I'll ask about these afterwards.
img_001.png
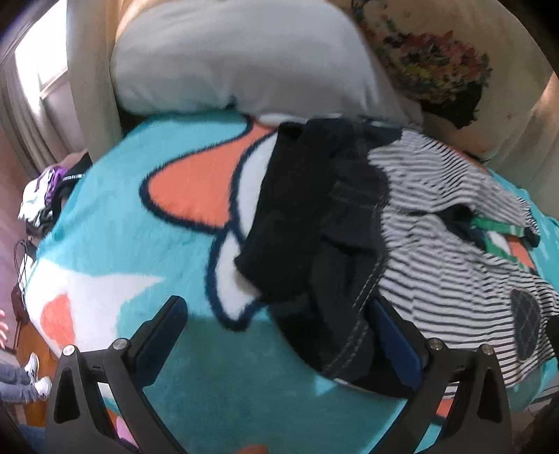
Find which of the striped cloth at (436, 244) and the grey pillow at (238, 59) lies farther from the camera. the grey pillow
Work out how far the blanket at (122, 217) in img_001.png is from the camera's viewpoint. 13.4 centimetres
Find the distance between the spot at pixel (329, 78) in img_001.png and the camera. 18.0 centimetres
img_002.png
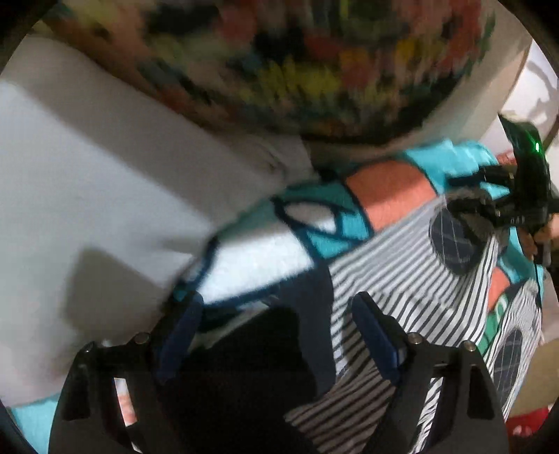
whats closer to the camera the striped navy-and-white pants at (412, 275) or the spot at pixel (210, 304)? the spot at pixel (210, 304)
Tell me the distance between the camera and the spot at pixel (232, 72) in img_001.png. 17.2 centimetres
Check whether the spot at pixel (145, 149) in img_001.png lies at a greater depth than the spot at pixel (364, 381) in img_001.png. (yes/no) yes
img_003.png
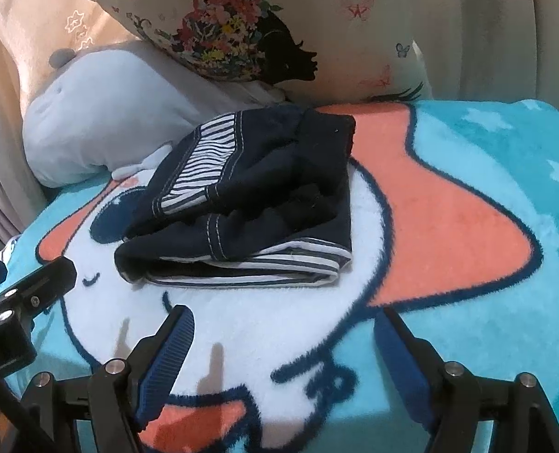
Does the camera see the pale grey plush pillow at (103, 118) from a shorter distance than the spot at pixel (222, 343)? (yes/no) no
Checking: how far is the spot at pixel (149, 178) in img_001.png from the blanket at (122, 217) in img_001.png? 4.3 centimetres
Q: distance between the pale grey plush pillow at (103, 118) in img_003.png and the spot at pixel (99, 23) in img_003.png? 27.1 centimetres
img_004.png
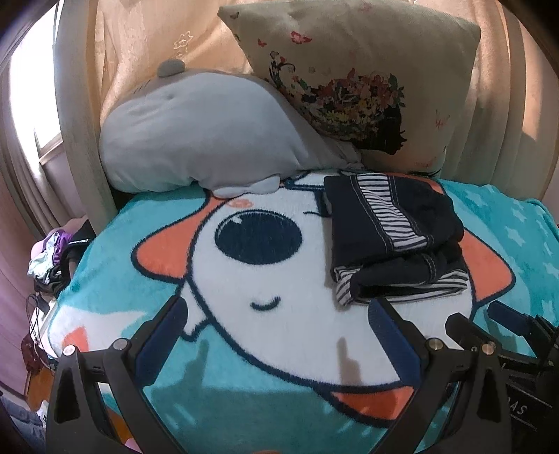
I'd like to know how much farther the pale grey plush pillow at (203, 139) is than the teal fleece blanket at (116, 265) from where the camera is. 4.2 centimetres
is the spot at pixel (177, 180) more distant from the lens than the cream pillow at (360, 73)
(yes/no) yes
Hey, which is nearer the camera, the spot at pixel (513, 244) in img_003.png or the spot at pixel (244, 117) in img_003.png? the spot at pixel (513, 244) in img_003.png
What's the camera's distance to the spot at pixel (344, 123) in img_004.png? 27.4 centimetres
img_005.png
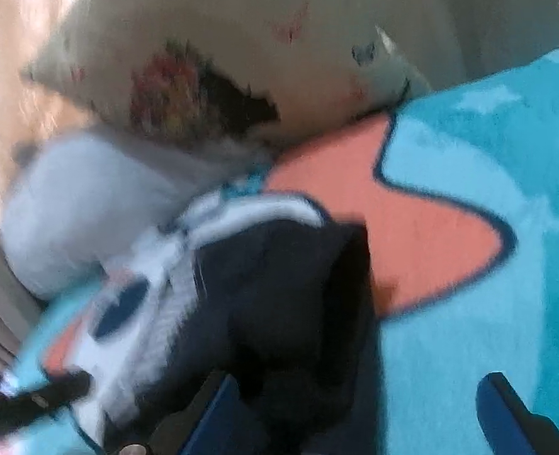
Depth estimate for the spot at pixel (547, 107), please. 23.7 centimetres
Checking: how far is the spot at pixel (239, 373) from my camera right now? 13.6 centimetres
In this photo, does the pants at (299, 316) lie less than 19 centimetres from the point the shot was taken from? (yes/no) yes
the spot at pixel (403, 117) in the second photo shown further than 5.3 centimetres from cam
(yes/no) yes
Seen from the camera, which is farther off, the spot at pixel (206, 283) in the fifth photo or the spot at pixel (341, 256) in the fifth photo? the spot at pixel (206, 283) in the fifth photo
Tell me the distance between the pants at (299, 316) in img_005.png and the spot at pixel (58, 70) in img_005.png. 40.6 centimetres
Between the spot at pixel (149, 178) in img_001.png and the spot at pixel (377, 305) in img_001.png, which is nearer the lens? the spot at pixel (377, 305) in img_001.png
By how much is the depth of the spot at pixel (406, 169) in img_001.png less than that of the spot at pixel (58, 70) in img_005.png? 19.6 centimetres
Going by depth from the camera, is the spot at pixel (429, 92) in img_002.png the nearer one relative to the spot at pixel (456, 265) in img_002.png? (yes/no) yes
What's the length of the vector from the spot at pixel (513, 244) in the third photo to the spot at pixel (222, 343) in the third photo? 18.4 centimetres
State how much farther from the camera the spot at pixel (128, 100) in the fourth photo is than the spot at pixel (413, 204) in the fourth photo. 4.5 centimetres
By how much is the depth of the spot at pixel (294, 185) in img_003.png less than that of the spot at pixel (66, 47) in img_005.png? 18.5 centimetres
